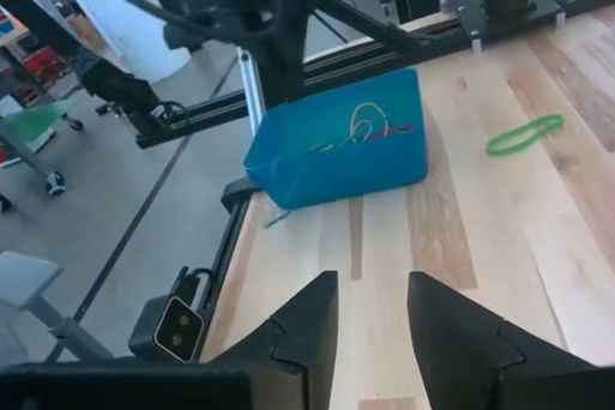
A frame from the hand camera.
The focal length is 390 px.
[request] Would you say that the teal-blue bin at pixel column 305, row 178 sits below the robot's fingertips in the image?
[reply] No.
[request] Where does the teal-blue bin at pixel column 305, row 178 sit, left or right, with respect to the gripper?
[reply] Left.
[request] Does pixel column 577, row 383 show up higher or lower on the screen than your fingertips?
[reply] Lower.
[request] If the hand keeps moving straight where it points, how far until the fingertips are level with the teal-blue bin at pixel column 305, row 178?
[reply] Approx. 275 millimeters.
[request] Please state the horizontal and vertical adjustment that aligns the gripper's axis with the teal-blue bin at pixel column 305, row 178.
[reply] Left: 44 millimeters, then down: 42 millimeters.
